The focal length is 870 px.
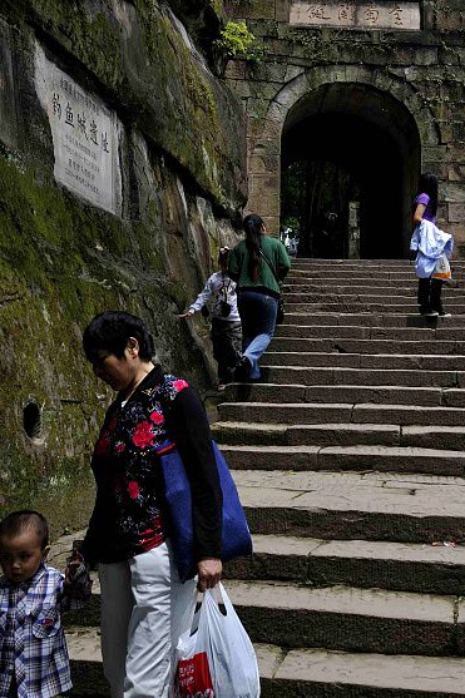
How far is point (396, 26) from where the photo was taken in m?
12.4

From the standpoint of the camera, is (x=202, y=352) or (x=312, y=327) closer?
(x=202, y=352)

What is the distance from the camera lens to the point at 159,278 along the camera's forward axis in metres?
6.35

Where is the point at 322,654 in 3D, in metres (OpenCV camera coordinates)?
(0.36, 1.18, 3.57)

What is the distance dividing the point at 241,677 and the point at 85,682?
1281mm

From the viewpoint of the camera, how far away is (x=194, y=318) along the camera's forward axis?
7.01m

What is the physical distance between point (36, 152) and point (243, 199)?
5051mm

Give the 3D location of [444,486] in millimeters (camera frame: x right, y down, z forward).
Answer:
(1225, 784, 5067)

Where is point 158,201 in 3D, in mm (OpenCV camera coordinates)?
(-569, -1151, 6714)

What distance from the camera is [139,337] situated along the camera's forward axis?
2.57 m

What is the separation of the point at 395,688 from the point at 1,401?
1960mm

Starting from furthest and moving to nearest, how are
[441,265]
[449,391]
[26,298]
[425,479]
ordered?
[441,265] → [449,391] → [425,479] → [26,298]

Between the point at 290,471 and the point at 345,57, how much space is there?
8.45 meters

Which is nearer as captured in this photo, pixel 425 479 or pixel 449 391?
pixel 425 479

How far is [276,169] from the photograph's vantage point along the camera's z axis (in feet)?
39.7

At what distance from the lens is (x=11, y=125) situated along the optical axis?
4598 mm

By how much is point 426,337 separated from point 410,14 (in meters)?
6.75

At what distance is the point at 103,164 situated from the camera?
5732 millimetres

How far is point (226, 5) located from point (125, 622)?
11292 millimetres

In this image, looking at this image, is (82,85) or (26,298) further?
(82,85)

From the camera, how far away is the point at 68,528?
4.32 metres

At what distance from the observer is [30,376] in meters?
4.15

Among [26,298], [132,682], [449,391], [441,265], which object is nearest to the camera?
[132,682]
